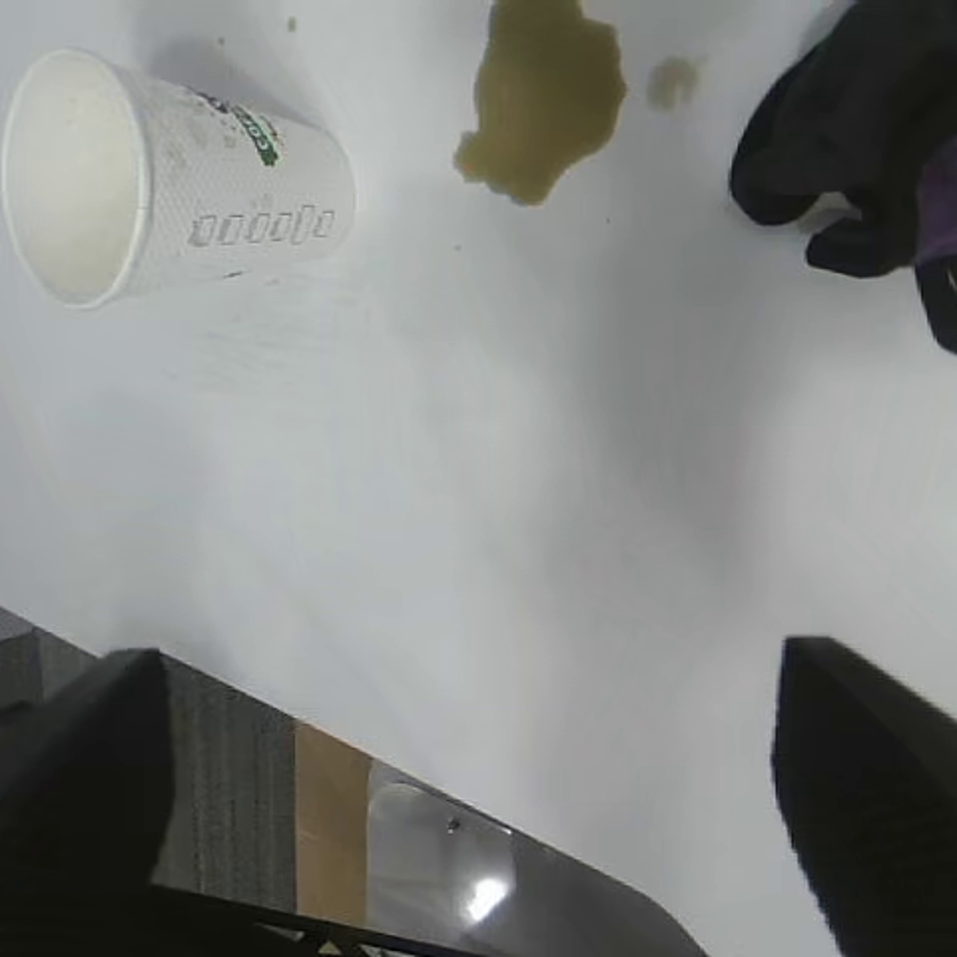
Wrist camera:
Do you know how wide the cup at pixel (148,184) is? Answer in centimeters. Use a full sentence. The estimated width of the cup at pixel (148,184) is 7.5 centimeters.
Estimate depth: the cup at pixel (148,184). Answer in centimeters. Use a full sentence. From the lens, the cup at pixel (148,184) is about 32.9 centimeters away.
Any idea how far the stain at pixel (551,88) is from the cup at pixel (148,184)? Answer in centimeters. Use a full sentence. In the real scene, the stain at pixel (551,88) and the cup at pixel (148,184) are separated by 14.5 centimeters, point to point.
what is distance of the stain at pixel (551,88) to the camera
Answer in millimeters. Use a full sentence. The stain at pixel (551,88) has a depth from the camera of 367 millimeters.
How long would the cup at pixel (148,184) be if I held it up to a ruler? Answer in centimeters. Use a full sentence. Along its longest axis, the cup at pixel (148,184) measures 11.8 centimeters.
